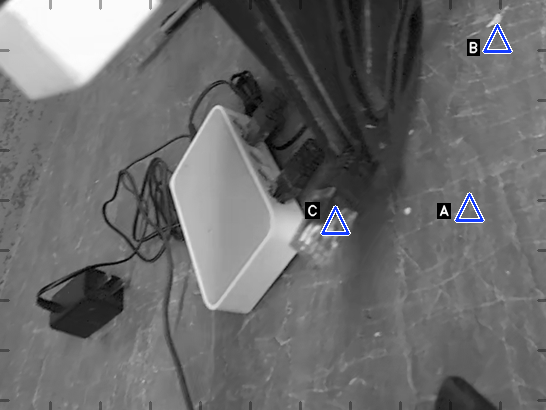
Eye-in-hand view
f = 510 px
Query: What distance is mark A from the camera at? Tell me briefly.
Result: 0.237 m, roughly.
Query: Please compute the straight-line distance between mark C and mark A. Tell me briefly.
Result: About 0.098 m, straight-line.
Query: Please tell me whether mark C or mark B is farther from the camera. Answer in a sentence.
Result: Mark B is further away.
